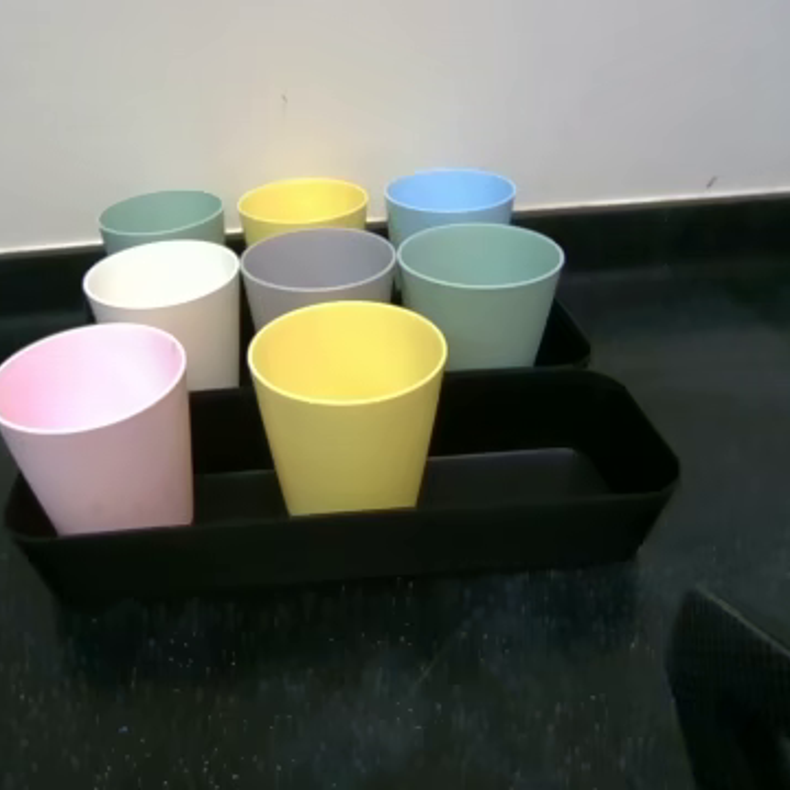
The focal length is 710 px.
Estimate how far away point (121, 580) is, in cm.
29.1
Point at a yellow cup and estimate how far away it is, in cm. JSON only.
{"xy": [345, 358], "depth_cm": 31.7}
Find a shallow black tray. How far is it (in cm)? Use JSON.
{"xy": [551, 468], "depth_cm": 34.5}
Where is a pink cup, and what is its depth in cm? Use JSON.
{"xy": [86, 391], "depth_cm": 31.8}
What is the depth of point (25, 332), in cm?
52.7
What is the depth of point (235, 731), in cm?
24.6
